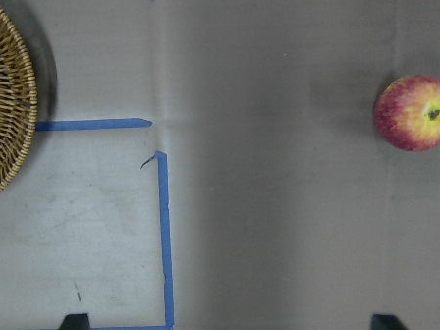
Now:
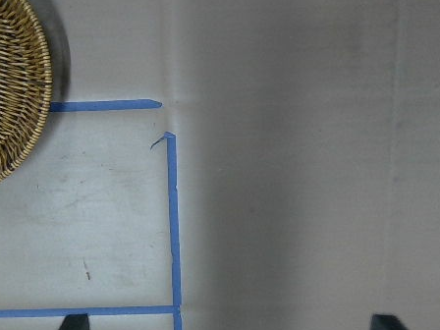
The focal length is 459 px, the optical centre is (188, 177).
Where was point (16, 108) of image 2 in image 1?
[1, 128]
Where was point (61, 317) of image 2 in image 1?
out of view
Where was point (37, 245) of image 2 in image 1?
[26, 265]
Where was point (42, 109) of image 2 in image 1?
[28, 130]
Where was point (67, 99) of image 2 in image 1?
[54, 118]
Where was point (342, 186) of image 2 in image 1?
[337, 205]
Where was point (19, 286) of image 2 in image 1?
[8, 307]
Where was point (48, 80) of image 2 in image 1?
[33, 100]
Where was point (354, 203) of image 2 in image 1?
[349, 223]
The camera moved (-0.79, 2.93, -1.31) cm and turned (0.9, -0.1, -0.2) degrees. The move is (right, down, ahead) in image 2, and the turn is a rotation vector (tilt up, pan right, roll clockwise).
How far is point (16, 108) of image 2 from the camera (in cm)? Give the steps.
Match in image 1: (1, 128)
Lens distortion: small
Without the rotation = (1, 128) rotated by (-0.9, 0.1, 0.2) degrees = (2, 135)
Shift in y = 135 − 108 = 27 px
Pixels from centre = 135 − 177 = -42 px
Depth = (focal length × move down − pixels from centre × move ahead) ÷ shift = (459 × 2.93 − (-42) × (-1.31)) ÷ 27 = (1344.87 − 55.02) ÷ 27 = 1289.85 ÷ 27 = 47.8 cm
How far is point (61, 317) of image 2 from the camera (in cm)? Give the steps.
Match in image 1: out of view, so can't triangulate
Depth ≈ 54.4 cm
